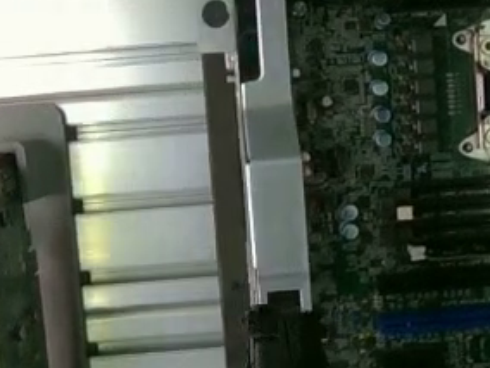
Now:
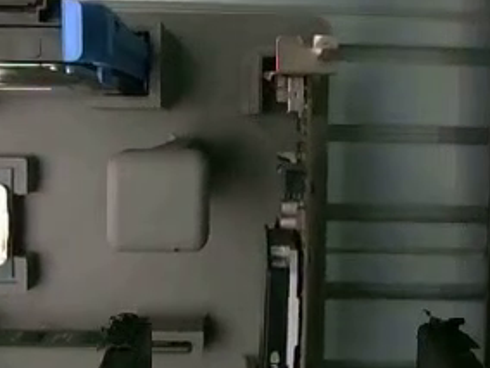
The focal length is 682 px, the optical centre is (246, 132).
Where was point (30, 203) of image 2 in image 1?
out of view
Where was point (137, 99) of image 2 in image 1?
out of view
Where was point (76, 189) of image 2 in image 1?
out of view
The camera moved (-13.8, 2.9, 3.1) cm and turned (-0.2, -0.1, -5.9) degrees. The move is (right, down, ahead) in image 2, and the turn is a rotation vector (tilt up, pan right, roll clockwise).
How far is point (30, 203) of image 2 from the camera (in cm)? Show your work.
In image 1: out of view, so can't triangulate
Estimated depth ≈ 33.1 cm
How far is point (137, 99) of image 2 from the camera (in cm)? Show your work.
In image 1: out of view, so can't triangulate
Estimated depth ≈ 29.3 cm
